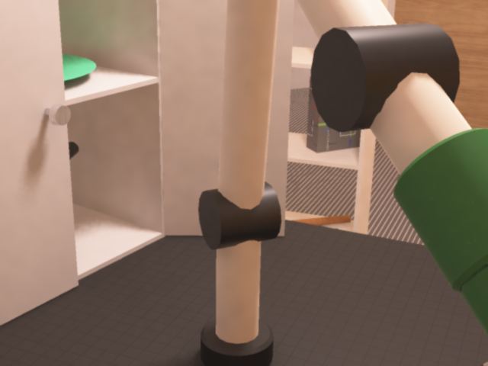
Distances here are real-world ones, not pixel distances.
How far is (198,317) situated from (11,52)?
1.281ft

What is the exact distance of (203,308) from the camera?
92.2cm

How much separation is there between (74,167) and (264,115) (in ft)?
1.944

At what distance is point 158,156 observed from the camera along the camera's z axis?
1.075m

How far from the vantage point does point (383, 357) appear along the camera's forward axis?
82.6 cm

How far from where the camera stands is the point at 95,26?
3.529 feet

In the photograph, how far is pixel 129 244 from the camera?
1080 millimetres

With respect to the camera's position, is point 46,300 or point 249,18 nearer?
point 249,18

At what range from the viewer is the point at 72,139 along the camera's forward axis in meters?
1.180

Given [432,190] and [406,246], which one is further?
[406,246]

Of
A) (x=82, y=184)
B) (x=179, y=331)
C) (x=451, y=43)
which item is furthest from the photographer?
(x=82, y=184)

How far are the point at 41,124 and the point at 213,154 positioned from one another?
29.9 centimetres

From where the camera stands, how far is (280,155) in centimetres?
108.1

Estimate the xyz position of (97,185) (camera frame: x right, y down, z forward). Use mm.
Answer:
(-243, 4, 1177)

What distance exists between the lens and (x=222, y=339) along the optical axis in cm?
79.2

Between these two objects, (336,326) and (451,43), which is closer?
(451,43)

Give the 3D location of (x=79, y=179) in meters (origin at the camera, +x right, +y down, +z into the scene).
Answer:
(-0.277, -0.006, 1.199)

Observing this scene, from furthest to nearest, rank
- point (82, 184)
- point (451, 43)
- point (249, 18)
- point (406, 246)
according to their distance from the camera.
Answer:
point (82, 184), point (406, 246), point (249, 18), point (451, 43)

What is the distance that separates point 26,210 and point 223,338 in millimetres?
288

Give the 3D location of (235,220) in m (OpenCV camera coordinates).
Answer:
(-0.008, 0.038, 0.723)

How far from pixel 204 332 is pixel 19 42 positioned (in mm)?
389

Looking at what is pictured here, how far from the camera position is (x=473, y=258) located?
0.366m

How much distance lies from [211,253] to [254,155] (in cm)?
39.6
